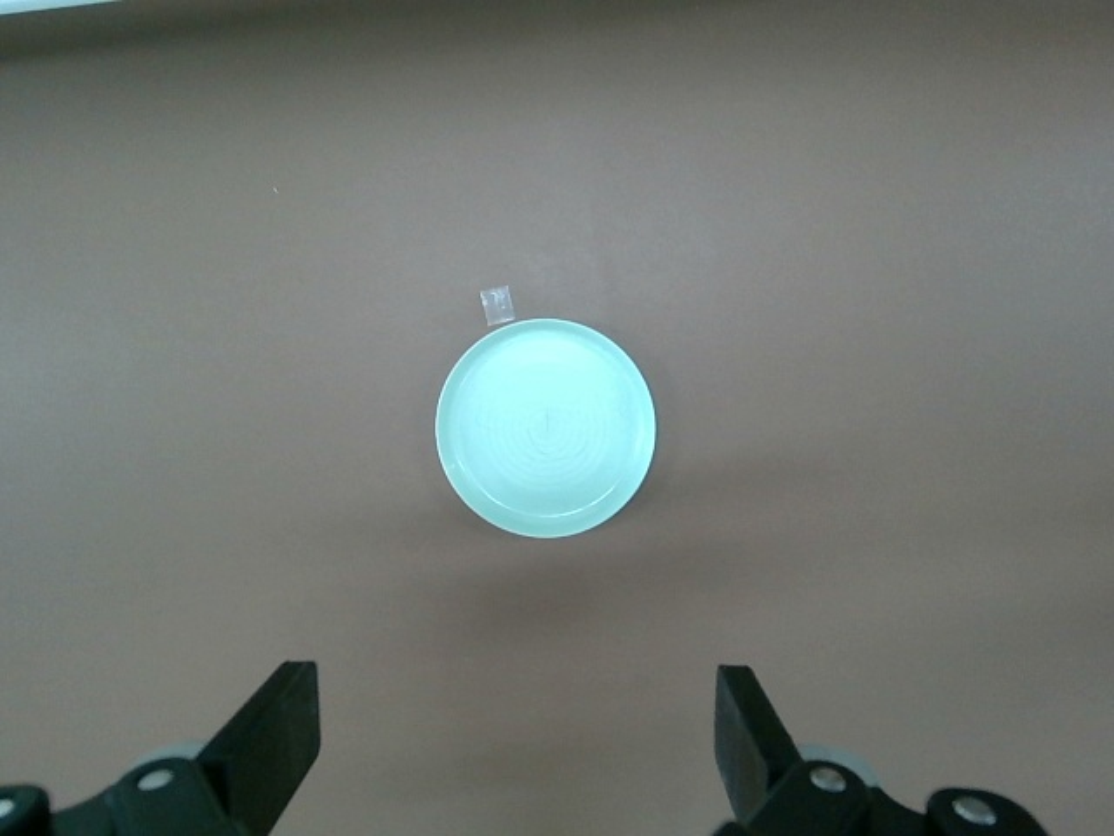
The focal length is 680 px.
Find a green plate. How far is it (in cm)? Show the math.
Position in the image: (547, 431)
Edge pixels: (468, 351), (622, 505)
Span in pixels = √((622 − 468)² + (505 − 351)²) = 218 px
True span ≈ 18.5 cm
Distance = focal length × true span ÷ span in pixels = 680 × 18.5 ÷ 218 = 57.7 cm
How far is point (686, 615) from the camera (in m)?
0.595
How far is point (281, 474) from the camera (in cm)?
58.4
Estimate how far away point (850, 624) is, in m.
0.595
